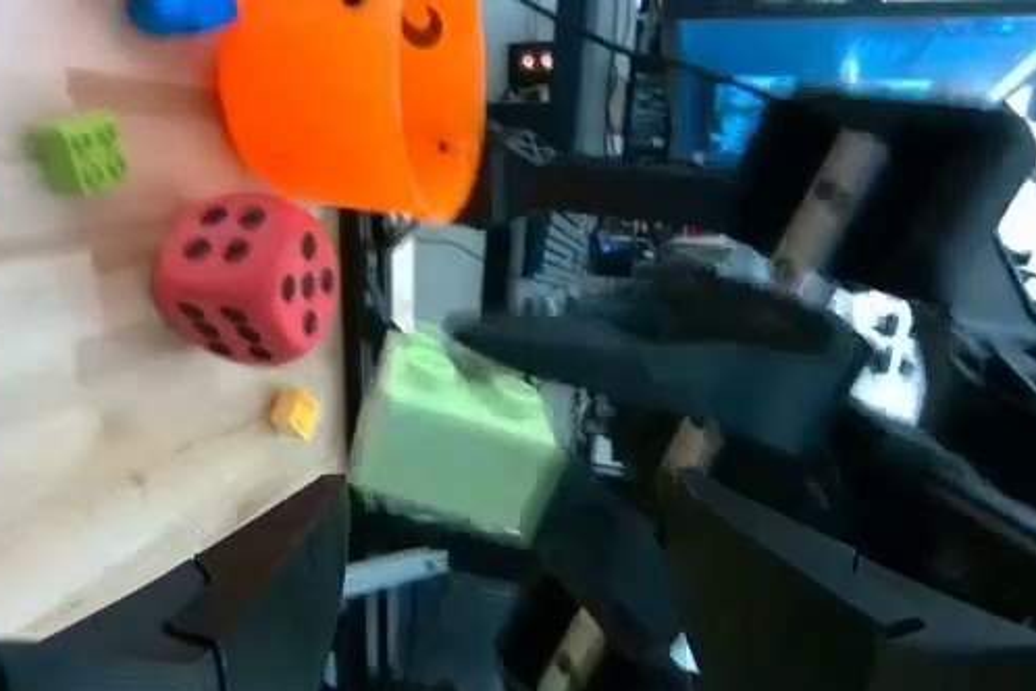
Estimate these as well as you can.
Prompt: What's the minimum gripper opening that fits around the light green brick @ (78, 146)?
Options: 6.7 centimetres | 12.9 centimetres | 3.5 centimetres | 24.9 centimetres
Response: 3.5 centimetres

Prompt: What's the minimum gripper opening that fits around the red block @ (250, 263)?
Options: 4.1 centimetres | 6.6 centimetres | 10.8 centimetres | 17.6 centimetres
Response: 10.8 centimetres

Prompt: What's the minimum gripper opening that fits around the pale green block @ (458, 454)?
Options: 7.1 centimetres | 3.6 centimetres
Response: 3.6 centimetres

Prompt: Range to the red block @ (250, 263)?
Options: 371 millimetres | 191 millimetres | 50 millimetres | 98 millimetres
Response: 371 millimetres

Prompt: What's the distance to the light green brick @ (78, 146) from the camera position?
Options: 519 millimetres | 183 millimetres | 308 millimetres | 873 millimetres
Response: 308 millimetres

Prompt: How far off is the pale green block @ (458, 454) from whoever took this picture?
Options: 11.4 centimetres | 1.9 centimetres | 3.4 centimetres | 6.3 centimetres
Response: 11.4 centimetres

